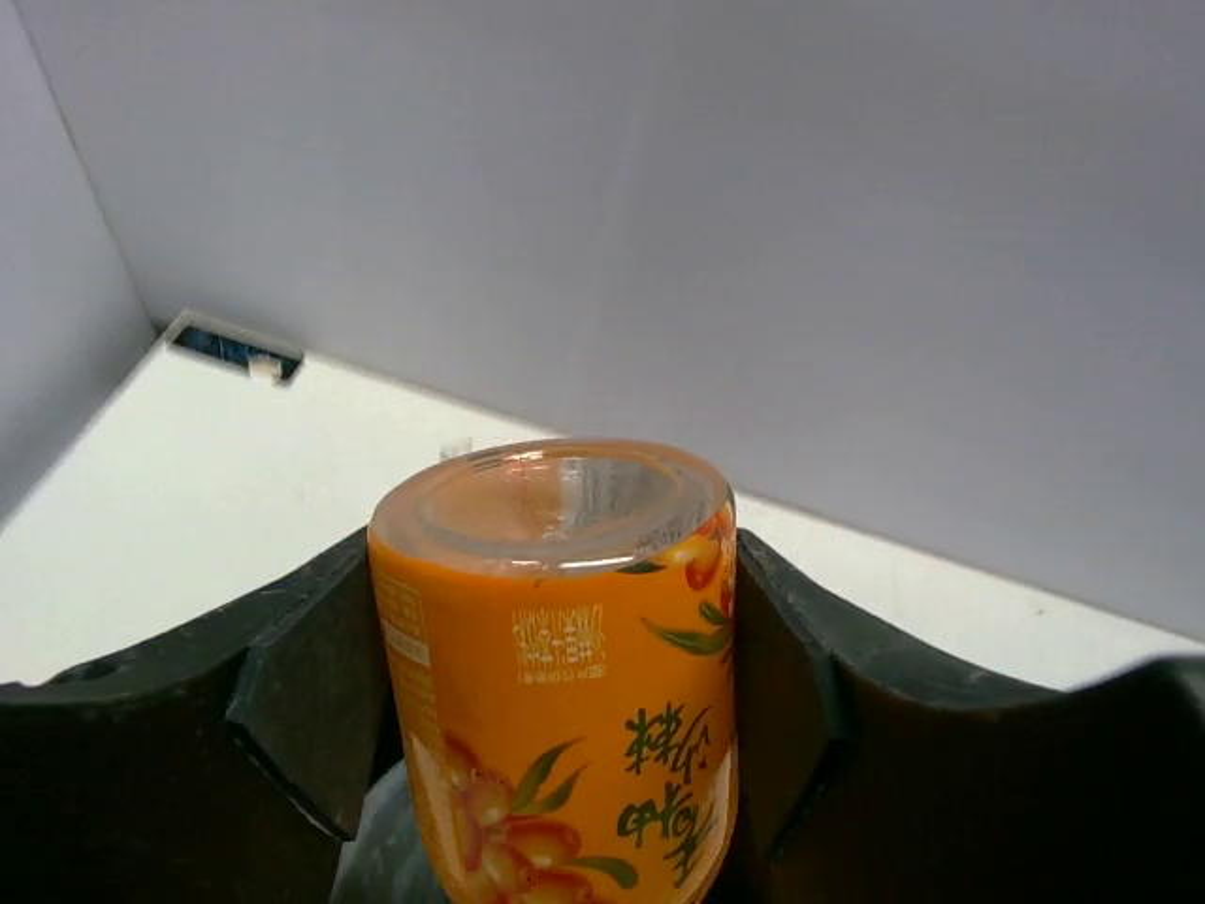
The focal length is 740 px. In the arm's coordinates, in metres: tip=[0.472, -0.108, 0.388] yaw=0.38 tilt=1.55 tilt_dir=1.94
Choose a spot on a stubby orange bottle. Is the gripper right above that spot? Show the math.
Stubby orange bottle: pixel (565, 622)
Spot straight below the gripper: (561, 542)
Error right in the image: about -0.005 m
Error up in the image: about -0.035 m
Image right, in the arm's axes = (cos(yaw), sin(yaw)) = (cos(0.38), sin(0.38)) = (0.929, 0.371)
Image up, in the arm's axes = (-sin(yaw), cos(yaw)) = (-0.371, 0.929)
Move = error right * image right + error up * image up = -0.005 * (0.929, 0.371) + (-0.035) * (-0.371, 0.929) = (0.008, -0.034) m
Goal = tip + move = (0.472, -0.108) + (0.008, -0.034) = (0.480, -0.142) m
Length of the move = sqrt(0.008^2 + (-0.034)^2) = 0.035 m
Lined up (within 0.02 m)? 0.035 >= 0.02, so no
